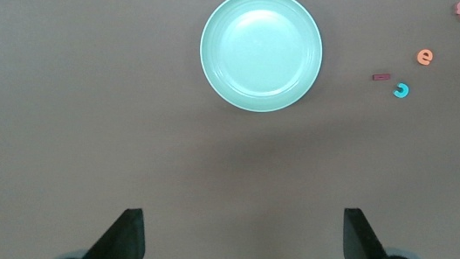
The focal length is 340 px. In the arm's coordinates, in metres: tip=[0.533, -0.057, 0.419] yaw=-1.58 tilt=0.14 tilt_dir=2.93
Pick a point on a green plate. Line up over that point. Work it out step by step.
Green plate: pixel (260, 50)
Going straight down, the gripper lands at: (266, 70)
Error right in the picture ≈ -0.010 m
Error up in the picture ≈ 0.033 m
Picture right, in the arm's axes = (cos(yaw), sin(yaw)) = (cos(-1.58), sin(-1.58)) = (-0.009, -1.000)
Picture up, in the arm's axes = (-sin(yaw), cos(yaw)) = (1.000, -0.009)
Move = error right × picture right + error up × picture up = -0.010 × (-0.009, -1.000) + 0.033 × (1.000, -0.009) = (0.033, 0.010) m
Goal = tip + move = (0.533, -0.057) + (0.033, 0.010) = (0.566, -0.047) m
Length of the move = √(0.033² + 0.010²) = 0.034 m
Lined up before the move (within 0.02 m)? 0.034 ≥ 0.02, so no
